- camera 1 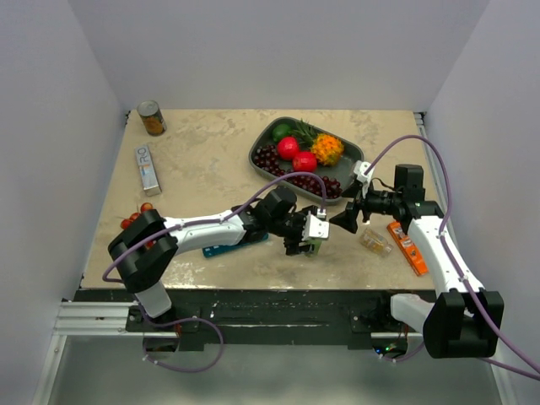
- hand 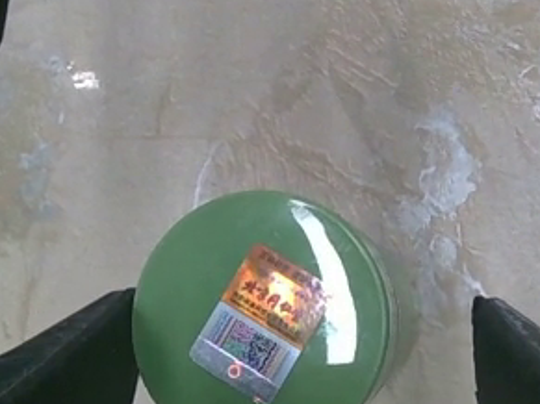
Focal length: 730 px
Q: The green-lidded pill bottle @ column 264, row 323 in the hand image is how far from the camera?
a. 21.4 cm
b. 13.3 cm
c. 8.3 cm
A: b
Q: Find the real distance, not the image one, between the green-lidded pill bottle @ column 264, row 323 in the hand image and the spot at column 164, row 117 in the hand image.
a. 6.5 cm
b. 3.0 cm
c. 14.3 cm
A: c
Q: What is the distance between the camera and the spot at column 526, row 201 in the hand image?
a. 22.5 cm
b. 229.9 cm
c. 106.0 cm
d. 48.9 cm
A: a
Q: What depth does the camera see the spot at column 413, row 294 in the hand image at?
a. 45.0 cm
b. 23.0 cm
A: b
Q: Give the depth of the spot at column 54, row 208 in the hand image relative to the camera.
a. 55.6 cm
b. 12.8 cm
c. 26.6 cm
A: c
